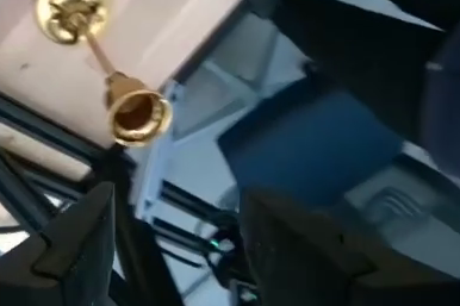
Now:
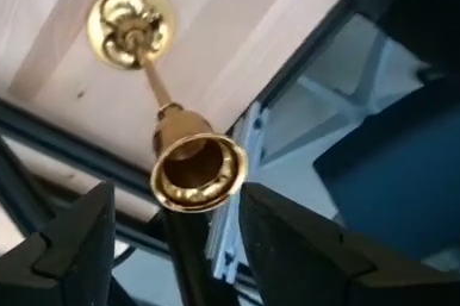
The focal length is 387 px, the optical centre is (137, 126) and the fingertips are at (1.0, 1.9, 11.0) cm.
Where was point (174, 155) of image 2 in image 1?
[121, 108]
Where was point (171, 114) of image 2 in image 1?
[117, 79]
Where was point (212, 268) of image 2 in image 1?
[134, 212]
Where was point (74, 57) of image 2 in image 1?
[21, 32]
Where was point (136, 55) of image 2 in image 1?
[77, 33]
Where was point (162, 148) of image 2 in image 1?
[112, 102]
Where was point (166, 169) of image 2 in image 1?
[116, 118]
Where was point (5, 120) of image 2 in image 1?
out of view
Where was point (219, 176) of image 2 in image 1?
[151, 120]
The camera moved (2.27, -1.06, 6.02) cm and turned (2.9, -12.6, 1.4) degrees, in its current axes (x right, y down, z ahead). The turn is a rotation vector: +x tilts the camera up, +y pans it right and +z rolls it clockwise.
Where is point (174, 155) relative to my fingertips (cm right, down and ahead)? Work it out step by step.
In image 1: (121, 108)
Lens distortion: small
Without the rotation = (121, 108) rotated by (-2.9, 12.6, -1.4) degrees = (207, 127)
Shift in x = 207 - 174 = 33 px
Pixels from centre = 207 - 137 = 70 px
Depth = (focal length * move right - pixels from centre * move ahead) / shift = (387 * 2.27 - 70 * 6.02) / 33 = (878.49 - 421.4) / 33 = 457.09 / 33 = 13.9 cm
Right of the camera = (x - centre x) * depth / focal length = (174 - 137) * 13.9 / 387 = 1.3 cm
Down from the camera = (y - centre y) * depth / focal length = (155 - 126) * 13.9 / 387 = 1.0 cm
From the fingertips = (right, down, depth) - fingertips = (1.3, 1.0, 13.9) - (1.0, 1.9, 11.0) = (0.3, -0.9, 2.9) cm
Between the fingers? no
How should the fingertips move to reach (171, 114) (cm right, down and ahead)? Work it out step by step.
In image 1: (117, 79)
Lens distortion: small
Without the rotation = (117, 79) rotated by (-2.9, 12.6, -1.4) degrees = (202, 98)
Shift in x = 202 - 171 = 31 px
Pixels from centre = 202 - 137 = 65 px
Depth = (focal length * move right - pixels from centre * move ahead) / shift = (387 * 2.27 - 65 * 6.02) / 31 = (878.49 - 391.3) / 31 = 487.19 / 31 = 15.7 cm
Right of the camera = (x - centre x) * depth / focal length = (171 - 137) * 15.7 / 387 = 1.4 cm
Down from the camera = (y - centre y) * depth / focal length = (114 - 126) * 15.7 / 387 = -0.5 cm
From the fingertips = (right, down, depth) - fingertips = (1.4, -0.5, 15.7) - (1.0, 1.9, 11.0) = (0.4, -2.4, 4.7) cm
Between the fingers? no
